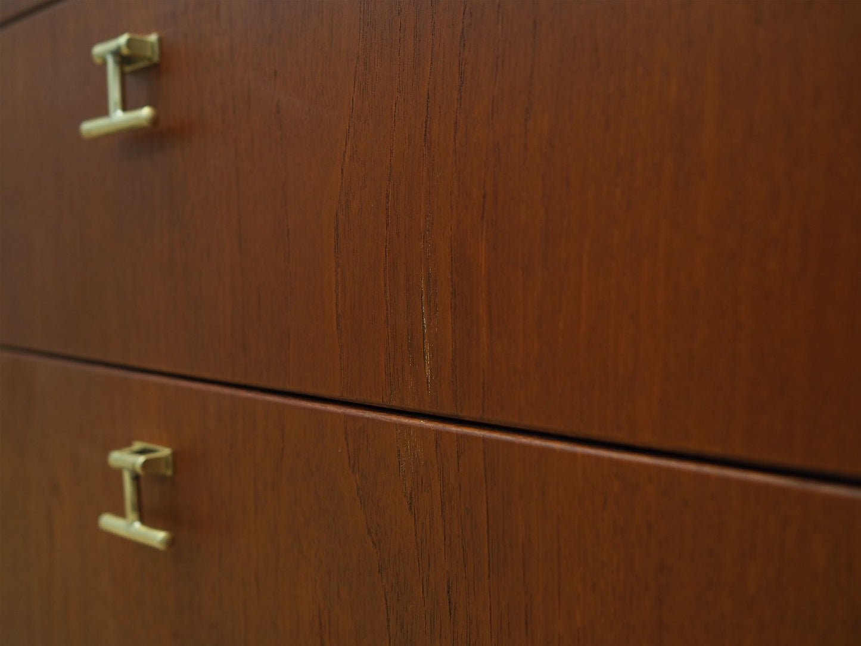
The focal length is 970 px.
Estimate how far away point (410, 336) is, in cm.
35.0
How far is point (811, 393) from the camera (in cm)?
28.5
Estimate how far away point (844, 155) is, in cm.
28.0
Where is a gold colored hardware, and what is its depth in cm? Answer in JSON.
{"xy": [131, 474], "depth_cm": 42.4}
